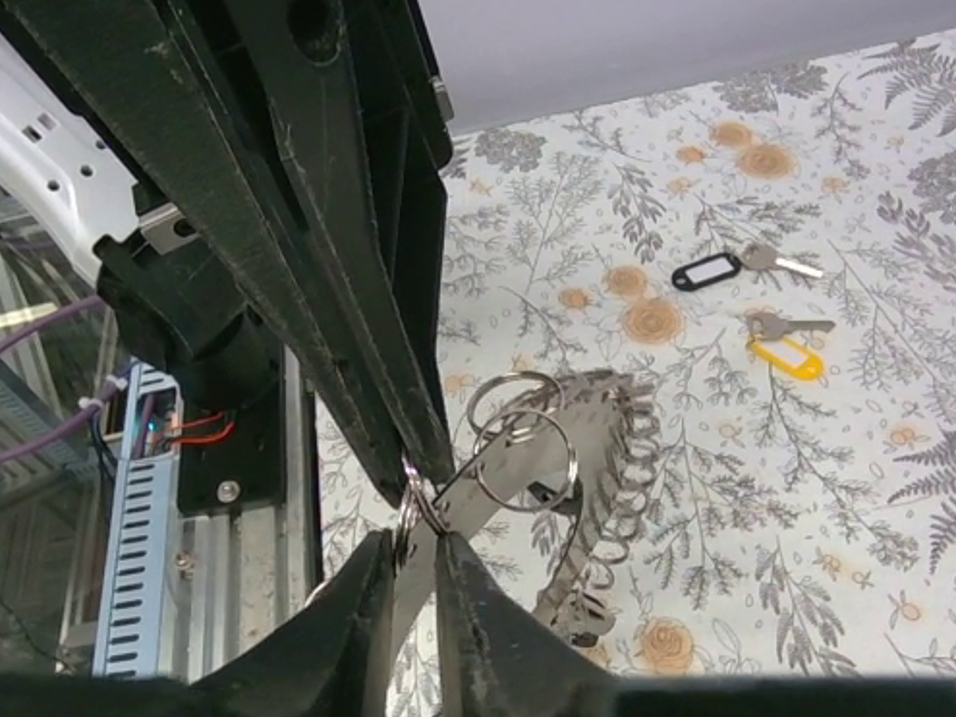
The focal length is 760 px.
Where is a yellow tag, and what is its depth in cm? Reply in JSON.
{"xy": [785, 354], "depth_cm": 47.2}
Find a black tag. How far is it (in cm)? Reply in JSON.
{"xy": [711, 269], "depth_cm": 51.6}
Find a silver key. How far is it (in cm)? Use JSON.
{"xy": [758, 258], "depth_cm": 51.6}
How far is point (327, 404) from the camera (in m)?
0.139
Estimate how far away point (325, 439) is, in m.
0.498
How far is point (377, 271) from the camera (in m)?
0.132
